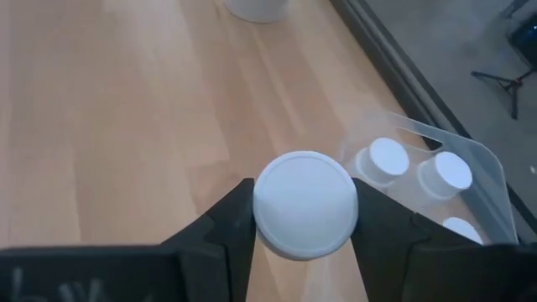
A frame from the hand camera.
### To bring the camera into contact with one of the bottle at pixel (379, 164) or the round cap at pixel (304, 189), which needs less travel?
the round cap

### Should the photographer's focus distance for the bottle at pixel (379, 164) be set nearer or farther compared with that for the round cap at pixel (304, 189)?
farther

